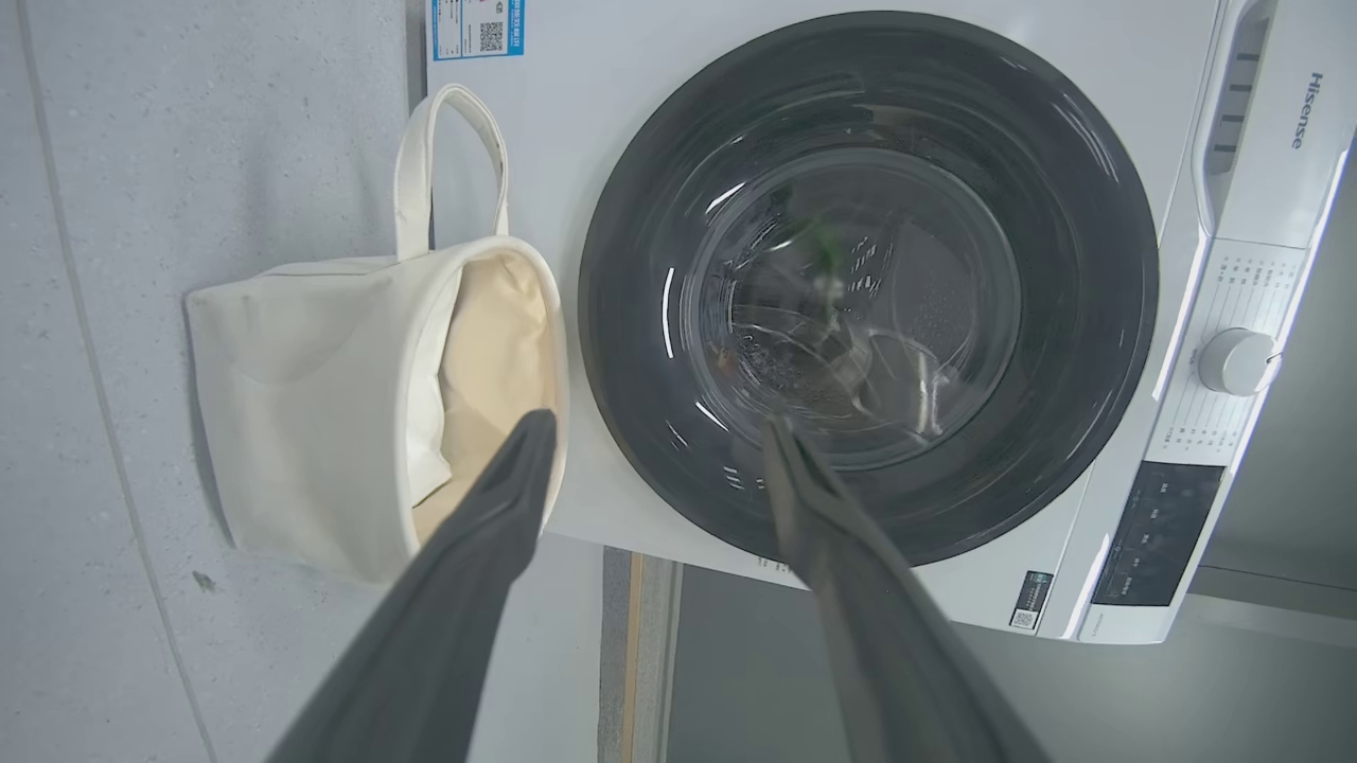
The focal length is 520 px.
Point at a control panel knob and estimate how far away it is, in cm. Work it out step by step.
Location: (1235, 359)
Edge pixels: (1223, 392), (1243, 329)
Size in the image = sqrt((1243 - 1223)^2 + (392 - 329)^2) = 66 px
Actual size: about 5.7 cm
Distance = focal length * actual size / size in the image = 520 * 5.7 / 66 = 44.9 cm
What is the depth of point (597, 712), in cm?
149.8
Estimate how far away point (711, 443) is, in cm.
56.6
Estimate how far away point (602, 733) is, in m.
1.588
